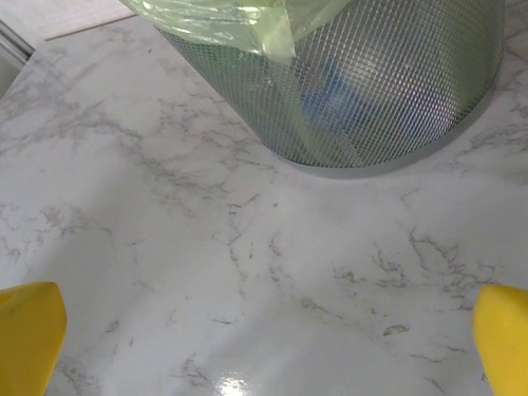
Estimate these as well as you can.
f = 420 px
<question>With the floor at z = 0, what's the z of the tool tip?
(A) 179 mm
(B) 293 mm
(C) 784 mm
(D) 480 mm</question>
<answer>(A)</answer>
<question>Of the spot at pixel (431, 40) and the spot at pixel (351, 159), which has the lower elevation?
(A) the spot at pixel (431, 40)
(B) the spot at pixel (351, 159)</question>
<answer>(B)</answer>
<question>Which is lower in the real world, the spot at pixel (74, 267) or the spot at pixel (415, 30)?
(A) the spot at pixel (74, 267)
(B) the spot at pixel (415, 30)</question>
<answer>(A)</answer>
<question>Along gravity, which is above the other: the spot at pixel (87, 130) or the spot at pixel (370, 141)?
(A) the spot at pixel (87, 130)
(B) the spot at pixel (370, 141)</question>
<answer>(B)</answer>
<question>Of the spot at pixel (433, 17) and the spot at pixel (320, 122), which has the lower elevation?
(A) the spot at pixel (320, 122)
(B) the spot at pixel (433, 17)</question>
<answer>(A)</answer>
